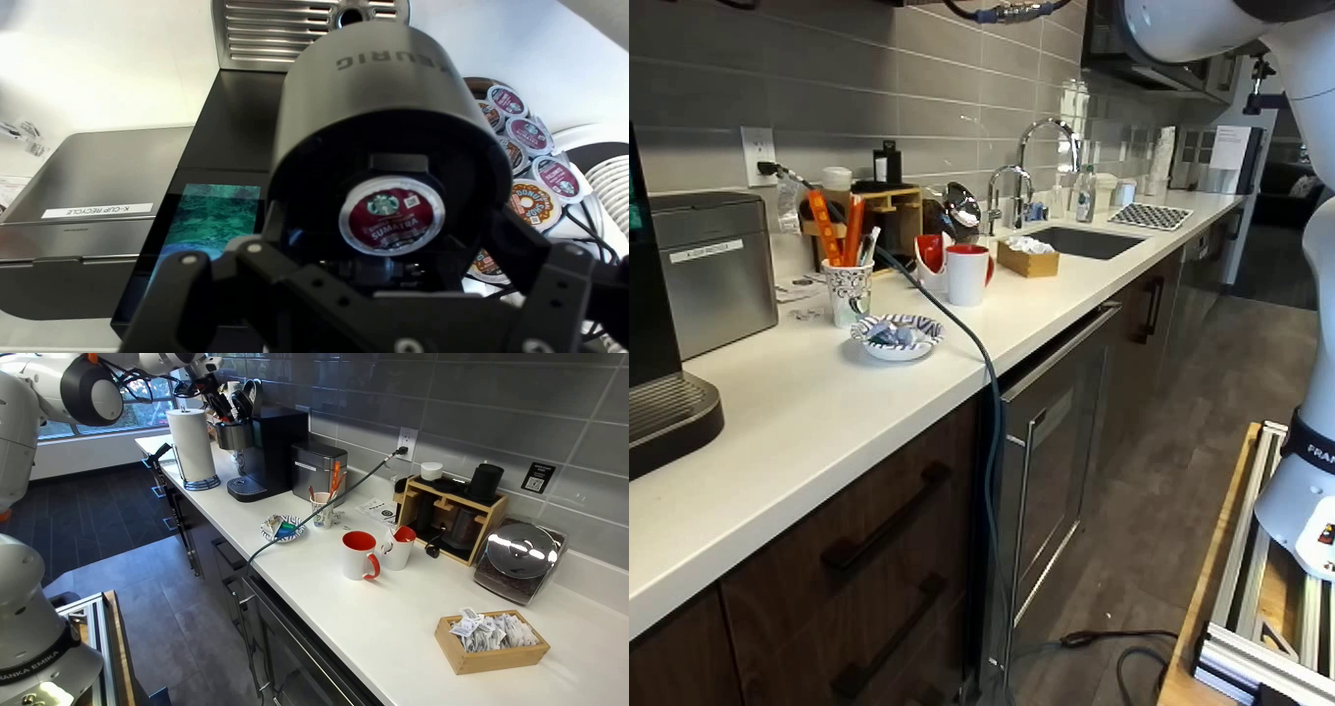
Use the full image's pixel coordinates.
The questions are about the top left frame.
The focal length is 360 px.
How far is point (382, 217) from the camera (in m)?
0.171
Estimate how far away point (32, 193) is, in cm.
41.8
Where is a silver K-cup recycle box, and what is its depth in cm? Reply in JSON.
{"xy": [93, 182], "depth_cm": 42.4}
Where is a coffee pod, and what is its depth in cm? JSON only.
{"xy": [392, 215], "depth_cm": 17.0}
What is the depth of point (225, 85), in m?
0.378
